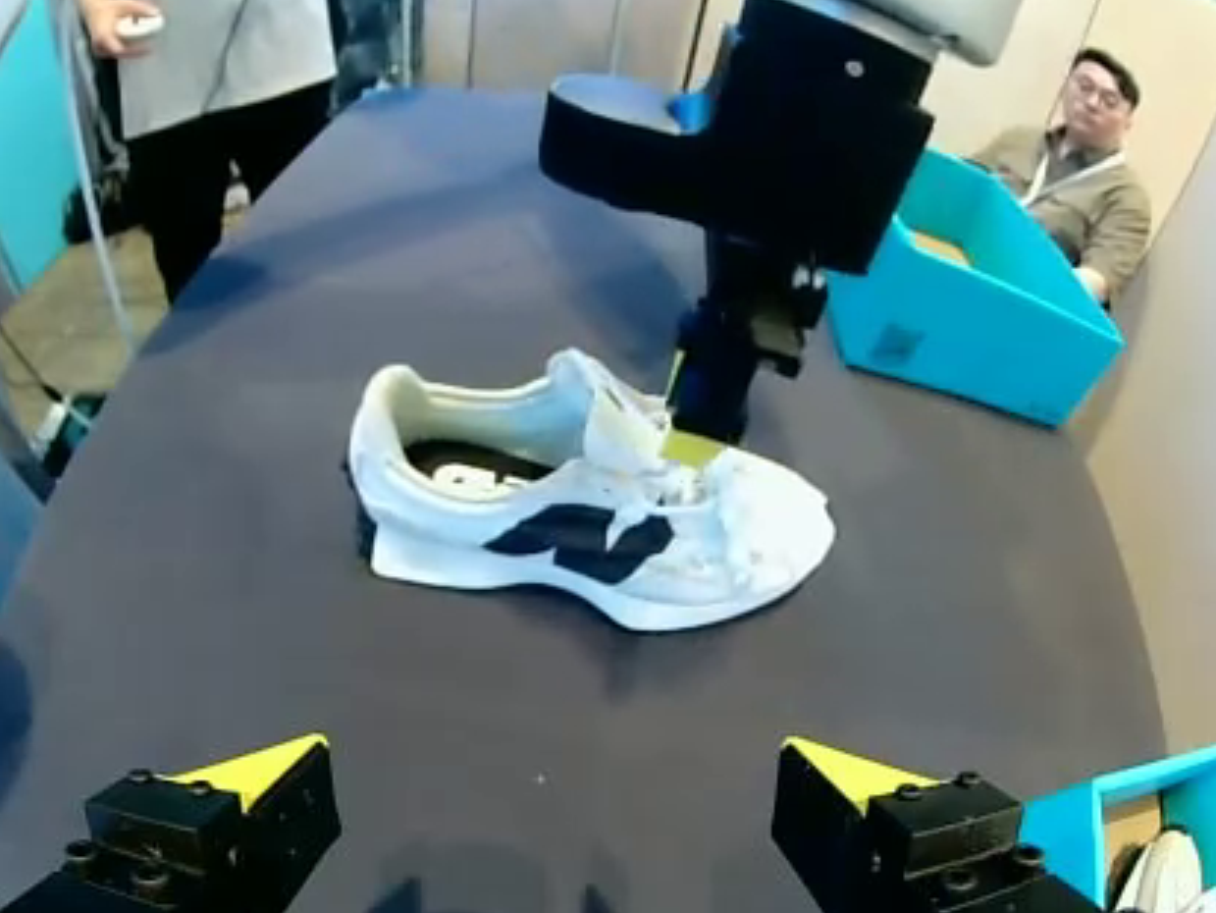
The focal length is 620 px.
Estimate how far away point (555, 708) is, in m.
0.335
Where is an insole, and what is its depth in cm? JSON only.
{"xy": [466, 469], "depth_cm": 36.2}
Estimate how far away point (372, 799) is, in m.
0.297
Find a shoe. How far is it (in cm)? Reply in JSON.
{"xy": [628, 522], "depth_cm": 32.2}
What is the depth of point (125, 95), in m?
0.647
